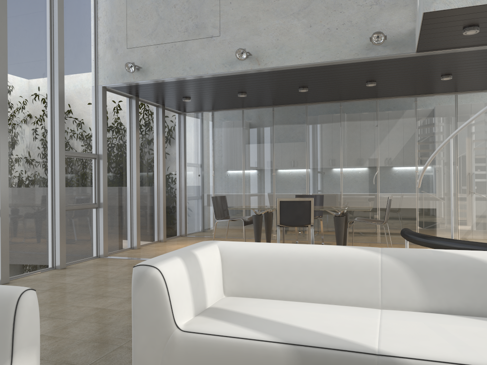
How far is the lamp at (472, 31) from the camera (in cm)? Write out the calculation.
Edge pixels: (462, 32), (479, 28)
True size ≈ 17.9 cm
Size in pixels = √((479 - 462)² + (32 - 28)²) = 17 px
Focal length ≈ 420 px
Distance = focal length · true size / size in pixels = 420 · 17.9 / 17 = 442.2 cm
